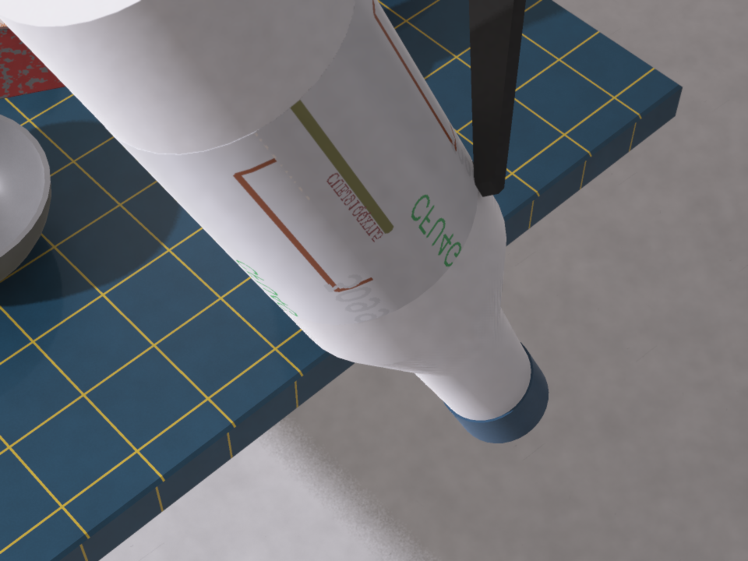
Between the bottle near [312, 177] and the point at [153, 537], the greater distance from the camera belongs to the point at [153, 537].
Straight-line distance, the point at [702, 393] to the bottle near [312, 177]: 53.2 inches.
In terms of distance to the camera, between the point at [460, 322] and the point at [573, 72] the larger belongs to the point at [573, 72].
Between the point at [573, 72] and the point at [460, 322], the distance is 21.2 inches.
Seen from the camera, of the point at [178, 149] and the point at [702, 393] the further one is the point at [702, 393].
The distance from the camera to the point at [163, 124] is 9.8 inches.
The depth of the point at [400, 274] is 12.0 inches.
